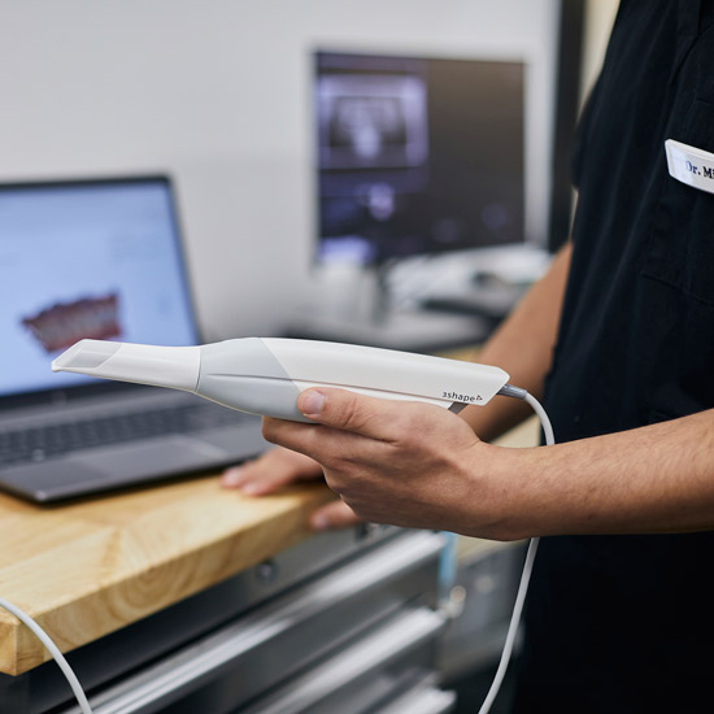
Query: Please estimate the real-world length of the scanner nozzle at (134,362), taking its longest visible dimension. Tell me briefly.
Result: Roughly 0.10 m.
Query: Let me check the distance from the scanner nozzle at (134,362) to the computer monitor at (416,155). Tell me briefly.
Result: ~1.01 m
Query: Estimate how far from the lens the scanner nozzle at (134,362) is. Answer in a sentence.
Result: The depth is 1.00 m.
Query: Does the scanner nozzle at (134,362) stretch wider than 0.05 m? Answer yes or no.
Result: No.
